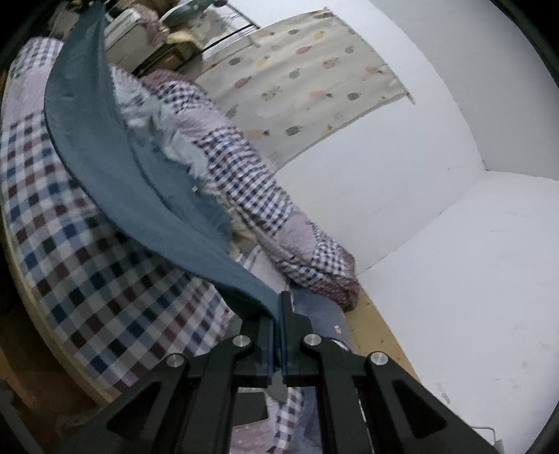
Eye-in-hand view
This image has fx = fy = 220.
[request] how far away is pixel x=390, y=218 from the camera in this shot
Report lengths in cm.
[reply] ~163 cm
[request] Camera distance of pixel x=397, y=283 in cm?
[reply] ~135 cm
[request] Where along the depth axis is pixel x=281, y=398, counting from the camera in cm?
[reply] ~47 cm
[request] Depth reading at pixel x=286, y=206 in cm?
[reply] ~126 cm
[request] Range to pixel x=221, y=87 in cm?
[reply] ~138 cm
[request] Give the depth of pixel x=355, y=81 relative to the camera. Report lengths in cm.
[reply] ~132 cm
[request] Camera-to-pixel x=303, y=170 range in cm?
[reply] ~157 cm
